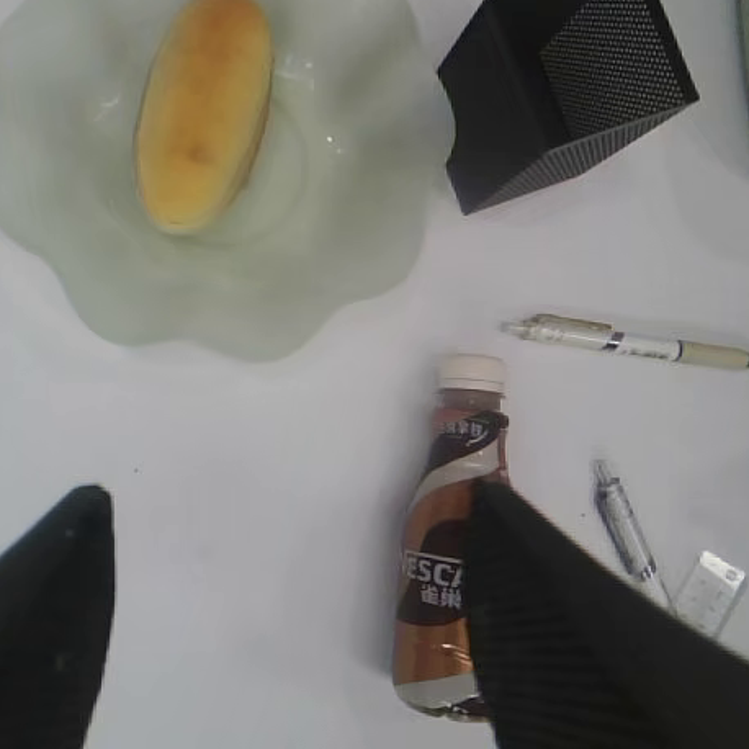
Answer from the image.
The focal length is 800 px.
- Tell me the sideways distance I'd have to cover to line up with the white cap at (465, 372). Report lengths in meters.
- Just about 0.087 meters right.
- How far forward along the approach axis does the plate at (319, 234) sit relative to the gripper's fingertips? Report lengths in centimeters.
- Around 30.9 centimeters to go.
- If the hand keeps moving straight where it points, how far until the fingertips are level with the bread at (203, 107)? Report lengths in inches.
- Around 10.7 inches forward.
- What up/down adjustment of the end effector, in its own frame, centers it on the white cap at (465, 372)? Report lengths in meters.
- Move the gripper 0.085 meters down.
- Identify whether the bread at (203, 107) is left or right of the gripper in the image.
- Left, judging by the image.
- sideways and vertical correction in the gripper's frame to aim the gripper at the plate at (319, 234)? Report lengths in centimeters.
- You'd move 1.9 centimeters right and 3.1 centimeters down.
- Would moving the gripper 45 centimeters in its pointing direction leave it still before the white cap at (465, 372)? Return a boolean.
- false
